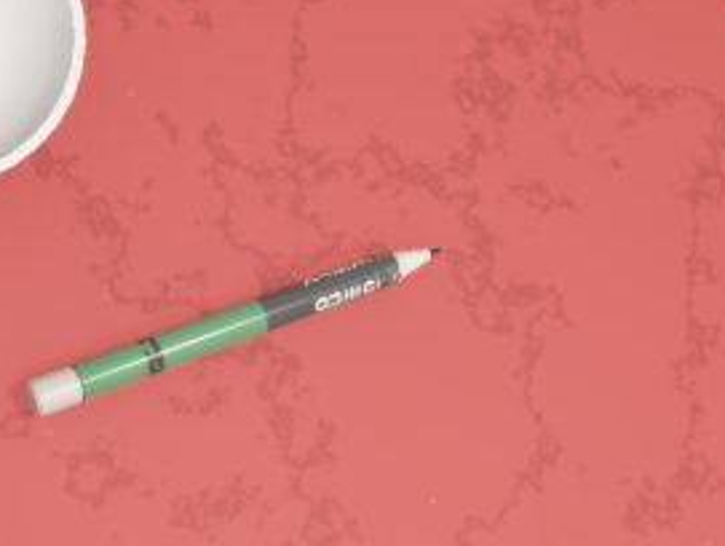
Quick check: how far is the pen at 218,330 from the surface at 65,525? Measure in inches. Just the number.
2.9
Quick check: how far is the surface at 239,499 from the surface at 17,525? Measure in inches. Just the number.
2.6
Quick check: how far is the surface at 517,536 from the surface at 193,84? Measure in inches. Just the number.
6.9
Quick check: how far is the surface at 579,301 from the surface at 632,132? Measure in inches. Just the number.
2.7
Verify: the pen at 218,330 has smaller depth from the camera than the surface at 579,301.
yes
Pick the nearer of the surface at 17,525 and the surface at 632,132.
surface at 17,525
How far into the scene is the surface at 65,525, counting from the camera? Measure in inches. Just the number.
14.9
